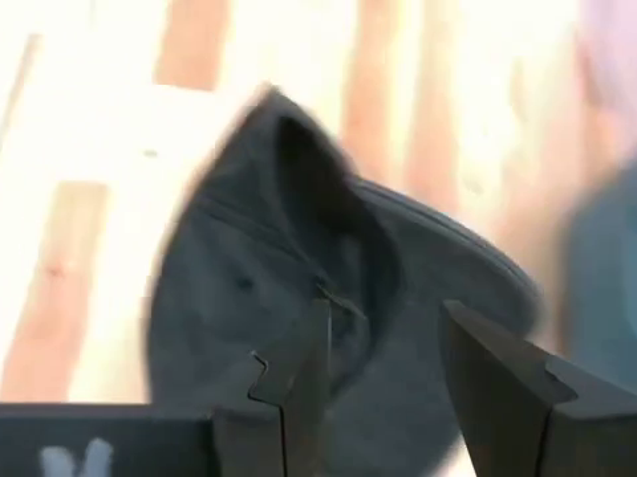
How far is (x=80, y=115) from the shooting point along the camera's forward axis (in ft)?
0.959

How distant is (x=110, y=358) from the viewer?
257mm

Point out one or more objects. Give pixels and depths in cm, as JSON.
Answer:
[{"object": "hat", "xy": [303, 252], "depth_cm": 22.3}]

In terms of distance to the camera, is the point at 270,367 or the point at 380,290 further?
the point at 380,290

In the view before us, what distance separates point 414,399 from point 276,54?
248 millimetres

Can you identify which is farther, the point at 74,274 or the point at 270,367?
the point at 74,274

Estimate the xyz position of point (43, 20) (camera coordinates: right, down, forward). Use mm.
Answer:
(-189, -151, 308)

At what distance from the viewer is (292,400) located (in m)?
0.065

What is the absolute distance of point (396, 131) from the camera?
298mm

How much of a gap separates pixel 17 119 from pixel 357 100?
223 mm

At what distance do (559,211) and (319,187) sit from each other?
187 millimetres

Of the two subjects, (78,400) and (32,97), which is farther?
(32,97)

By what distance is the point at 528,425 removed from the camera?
62mm

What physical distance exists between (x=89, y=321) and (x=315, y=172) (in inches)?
6.65

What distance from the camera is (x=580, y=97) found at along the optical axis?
31.0 cm

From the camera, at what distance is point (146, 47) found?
1.005 ft

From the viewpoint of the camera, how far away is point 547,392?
0.060 metres

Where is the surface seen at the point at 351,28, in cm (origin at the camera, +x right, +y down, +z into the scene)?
(2.4, -15.4, 31.6)
